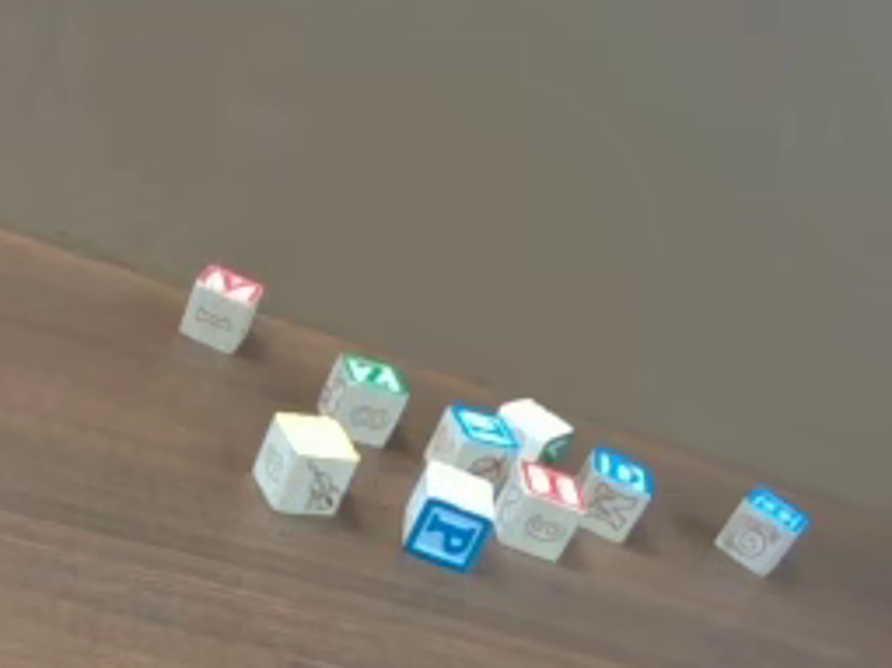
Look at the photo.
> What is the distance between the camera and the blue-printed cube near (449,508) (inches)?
~18.5 in
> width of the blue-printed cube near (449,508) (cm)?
~3.5 cm
